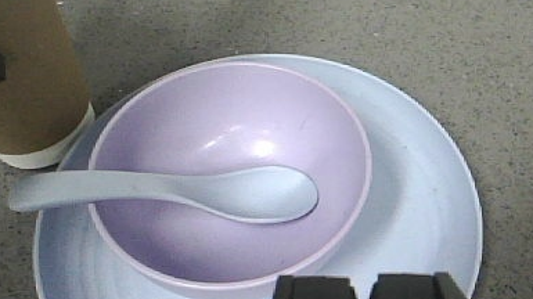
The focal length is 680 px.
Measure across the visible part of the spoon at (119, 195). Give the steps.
True span ≈ 14.9 cm
Edge pixels: (10, 195), (317, 195)
Apparent span = 317 - 10 = 307 px
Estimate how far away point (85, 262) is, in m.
0.341
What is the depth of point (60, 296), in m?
0.323
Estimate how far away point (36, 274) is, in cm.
32.0
